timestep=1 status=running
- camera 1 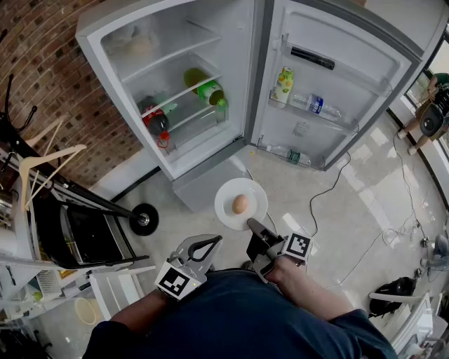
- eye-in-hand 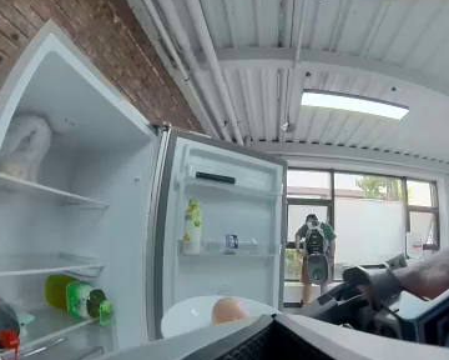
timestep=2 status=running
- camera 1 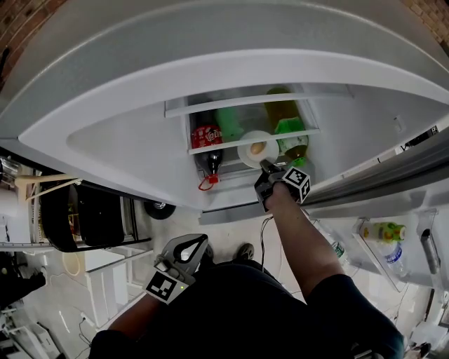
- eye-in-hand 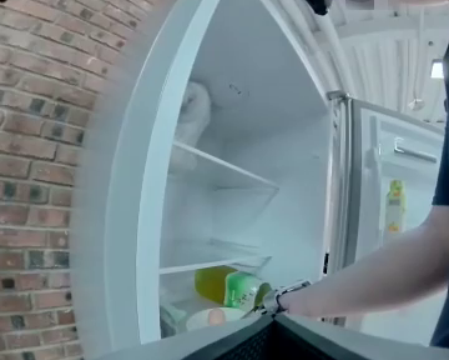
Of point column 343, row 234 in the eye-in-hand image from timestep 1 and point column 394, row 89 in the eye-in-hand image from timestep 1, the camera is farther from point column 343, row 234 in the eye-in-hand image from timestep 1.
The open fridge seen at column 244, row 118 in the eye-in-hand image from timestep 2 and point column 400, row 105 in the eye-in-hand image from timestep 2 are 9 ft apart.
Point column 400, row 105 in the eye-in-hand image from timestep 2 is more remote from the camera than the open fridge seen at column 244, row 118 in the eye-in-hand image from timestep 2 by 4 ft.
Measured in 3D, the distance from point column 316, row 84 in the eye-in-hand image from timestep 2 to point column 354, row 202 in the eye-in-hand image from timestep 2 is 1 ft.
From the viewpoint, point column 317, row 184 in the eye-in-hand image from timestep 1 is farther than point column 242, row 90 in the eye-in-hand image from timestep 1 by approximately 3 ft.
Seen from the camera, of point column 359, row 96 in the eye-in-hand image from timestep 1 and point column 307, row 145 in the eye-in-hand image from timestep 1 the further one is point column 307, row 145 in the eye-in-hand image from timestep 1.
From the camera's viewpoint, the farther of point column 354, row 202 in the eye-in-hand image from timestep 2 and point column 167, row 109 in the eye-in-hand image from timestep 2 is point column 354, row 202 in the eye-in-hand image from timestep 2.
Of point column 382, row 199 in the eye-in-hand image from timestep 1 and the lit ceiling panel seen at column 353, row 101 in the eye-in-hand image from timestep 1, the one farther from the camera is point column 382, row 199 in the eye-in-hand image from timestep 1.
